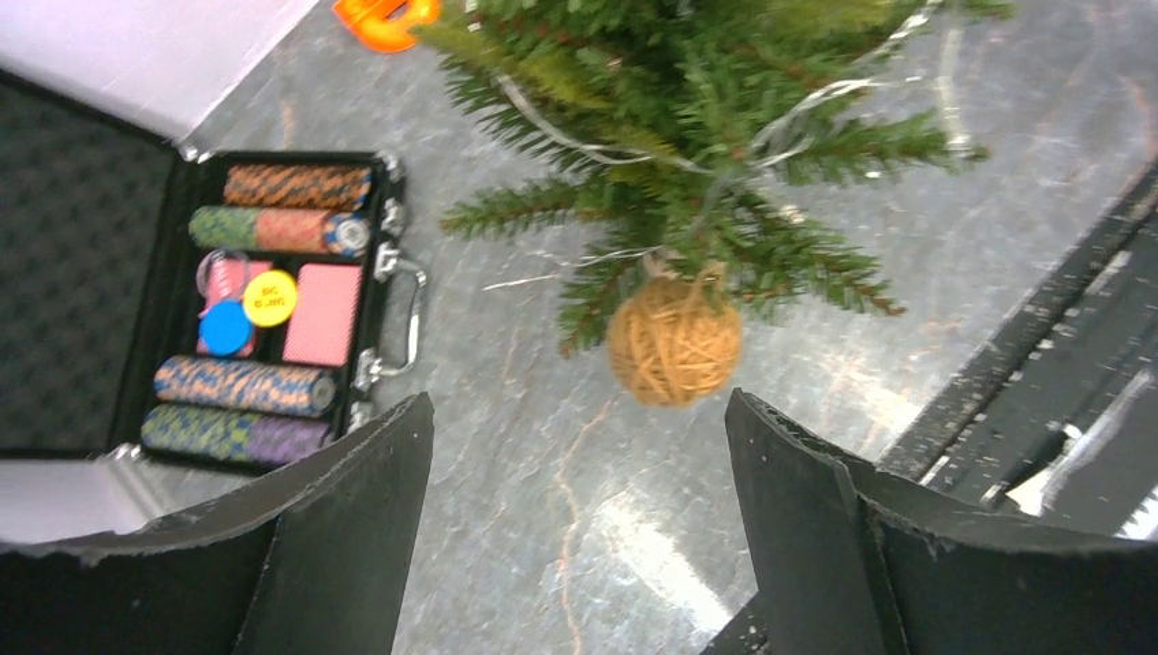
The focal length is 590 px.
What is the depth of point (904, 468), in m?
0.446
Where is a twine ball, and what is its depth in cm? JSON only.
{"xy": [673, 341], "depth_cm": 22.2}
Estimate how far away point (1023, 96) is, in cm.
48.0
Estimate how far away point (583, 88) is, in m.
0.189
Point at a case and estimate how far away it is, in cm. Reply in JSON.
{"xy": [68, 273], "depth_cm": 49.5}
